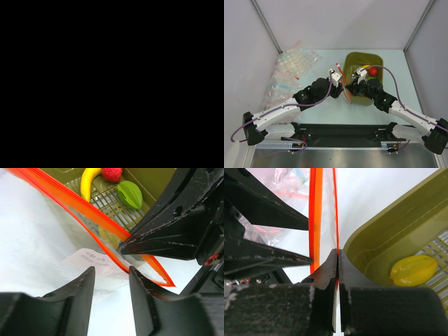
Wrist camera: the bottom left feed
Does the yellow banana at (87, 182) appear on the left or right relative to the tool tip?
[1] right
[2] left
[2] left
From the tips of the fingers, how far is it to the red fruit at (112, 173)?
[1] 37.5 cm
[2] 23.8 cm
[1] 37.5 cm
how far is the yellow banana at (87, 182) in front of gripper along the direction its pointing
[1] 57.9 cm
[2] 94.4 cm
[3] 21.8 cm
[4] 35.5 cm
[4] 35.5 cm
